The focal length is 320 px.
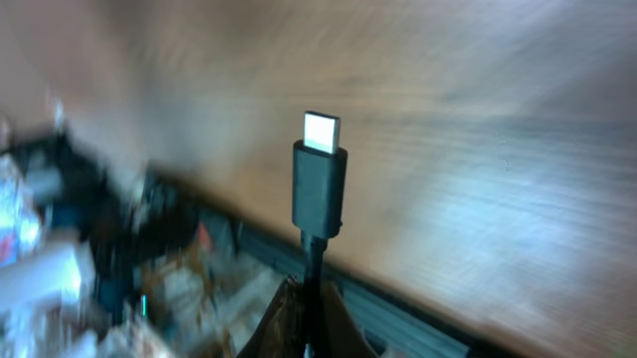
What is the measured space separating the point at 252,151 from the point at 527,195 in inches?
10.51

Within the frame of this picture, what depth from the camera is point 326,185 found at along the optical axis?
0.266ft

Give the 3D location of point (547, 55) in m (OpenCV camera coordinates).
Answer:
(0.130, -0.068, 0.178)

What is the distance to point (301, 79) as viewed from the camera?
0.931ft

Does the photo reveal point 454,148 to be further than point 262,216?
No

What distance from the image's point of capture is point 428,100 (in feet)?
0.746

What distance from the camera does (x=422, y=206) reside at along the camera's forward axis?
268 mm

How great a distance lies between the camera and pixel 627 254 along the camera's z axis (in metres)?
0.197

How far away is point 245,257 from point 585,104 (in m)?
0.388

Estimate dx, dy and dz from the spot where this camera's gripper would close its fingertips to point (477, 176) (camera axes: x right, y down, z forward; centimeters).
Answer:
(11.6, -3.6, 13.6)

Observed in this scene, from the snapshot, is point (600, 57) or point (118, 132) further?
point (118, 132)

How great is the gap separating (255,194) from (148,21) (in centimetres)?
24.1

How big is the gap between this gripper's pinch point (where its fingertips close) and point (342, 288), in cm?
28.2

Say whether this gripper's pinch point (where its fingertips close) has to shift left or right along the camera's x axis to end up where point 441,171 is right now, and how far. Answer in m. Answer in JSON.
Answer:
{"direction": "right", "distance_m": 0.096}

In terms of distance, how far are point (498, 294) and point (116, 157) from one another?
0.683 m

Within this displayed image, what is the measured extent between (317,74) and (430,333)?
262 mm

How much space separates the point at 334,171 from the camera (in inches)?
3.13

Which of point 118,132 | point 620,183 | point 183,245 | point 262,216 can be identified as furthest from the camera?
point 118,132

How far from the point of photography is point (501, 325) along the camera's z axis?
0.272 m

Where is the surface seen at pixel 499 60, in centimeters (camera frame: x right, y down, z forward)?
(11.0, -7.1, 19.2)

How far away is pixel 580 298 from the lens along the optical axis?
224 millimetres

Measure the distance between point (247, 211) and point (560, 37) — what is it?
363mm

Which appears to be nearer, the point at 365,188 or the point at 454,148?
the point at 454,148

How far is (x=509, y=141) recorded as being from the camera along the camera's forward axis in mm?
209

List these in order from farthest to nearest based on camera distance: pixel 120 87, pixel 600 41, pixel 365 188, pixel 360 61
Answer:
pixel 120 87, pixel 365 188, pixel 360 61, pixel 600 41

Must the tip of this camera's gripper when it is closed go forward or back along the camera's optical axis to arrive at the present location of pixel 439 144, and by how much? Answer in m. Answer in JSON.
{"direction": "forward", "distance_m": 0.142}

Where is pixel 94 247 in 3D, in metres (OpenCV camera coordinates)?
(-0.247, 0.078, 0.357)
